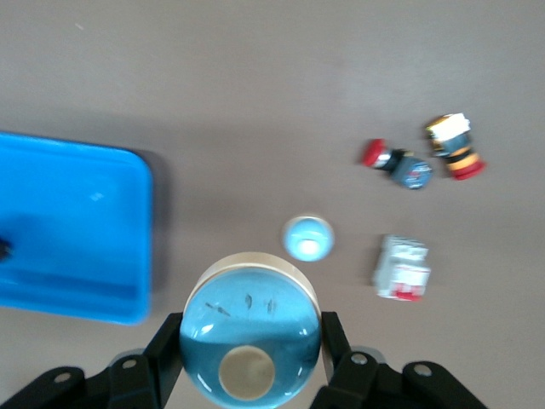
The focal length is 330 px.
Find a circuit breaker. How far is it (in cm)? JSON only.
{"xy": [402, 268], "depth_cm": 40.0}
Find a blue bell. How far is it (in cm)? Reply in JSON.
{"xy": [250, 341], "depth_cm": 11.8}
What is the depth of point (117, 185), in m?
0.460
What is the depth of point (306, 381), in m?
0.128
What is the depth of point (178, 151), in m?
0.444
